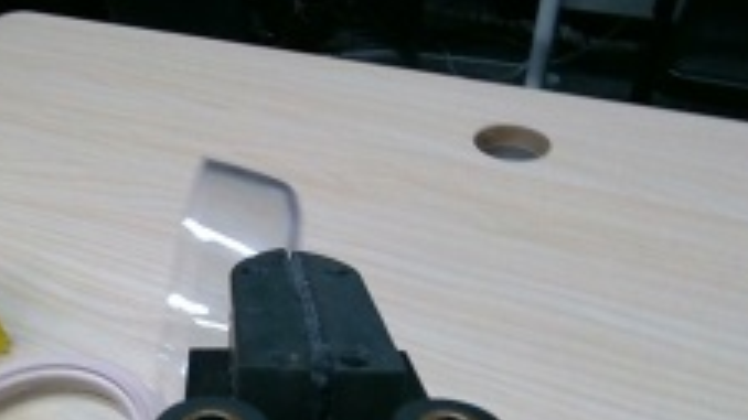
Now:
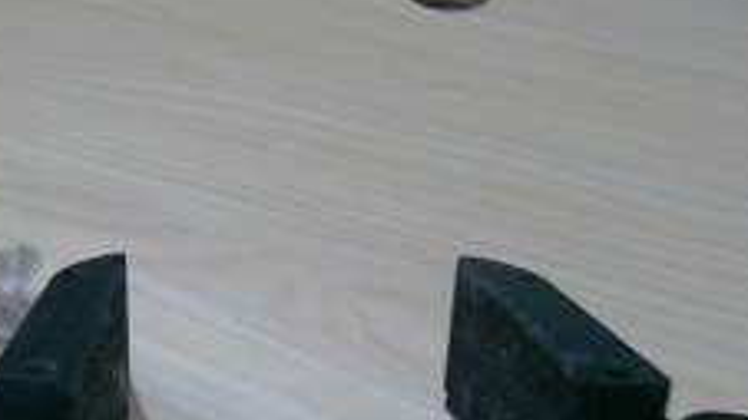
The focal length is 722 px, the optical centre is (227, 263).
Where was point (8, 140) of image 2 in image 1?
[126, 278]
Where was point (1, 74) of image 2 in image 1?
[116, 215]
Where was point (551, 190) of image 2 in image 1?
[617, 337]
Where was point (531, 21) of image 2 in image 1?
[589, 172]
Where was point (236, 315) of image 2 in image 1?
out of view
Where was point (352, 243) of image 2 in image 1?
[439, 384]
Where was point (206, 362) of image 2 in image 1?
out of view
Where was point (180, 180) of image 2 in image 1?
hidden
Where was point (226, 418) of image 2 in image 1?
out of view
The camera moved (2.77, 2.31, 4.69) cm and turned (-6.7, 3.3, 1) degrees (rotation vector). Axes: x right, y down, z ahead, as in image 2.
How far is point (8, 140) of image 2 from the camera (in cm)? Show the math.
Same point in image 1: (126, 278)
Lens distortion: small
Corrected for the turn = (126, 278) rotated by (6.7, -3.3, -1) degrees = (82, 195)
Disparity in x = 82 - 8 = 74 px
Pixels from centre = 82 - 227 = -145 px
Depth = (focal length · move right - pixels from centre · move ahead) / disparity = (722 · 2.77 - (-145) · 4.69) / 74 = (1999.94 - (-680.05)) / 74 = 2679.99 / 74 = 36.2 cm
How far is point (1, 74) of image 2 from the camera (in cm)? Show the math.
Same point in image 1: (116, 215)
Lens distortion: small
Corrected for the turn = (116, 215) rotated by (6.7, -3.3, -1) degrees = (69, 131)
Disparity in x = 69 - 1 = 68 px
Pixels from centre = 69 - 227 = -158 px
Depth = (focal length · move right - pixels from centre · move ahead) / disparity = (722 · 2.77 - (-158) · 4.69) / 68 = (1999.94 - (-741.02)) / 68 = 2740.96 / 68 = 40.3 cm
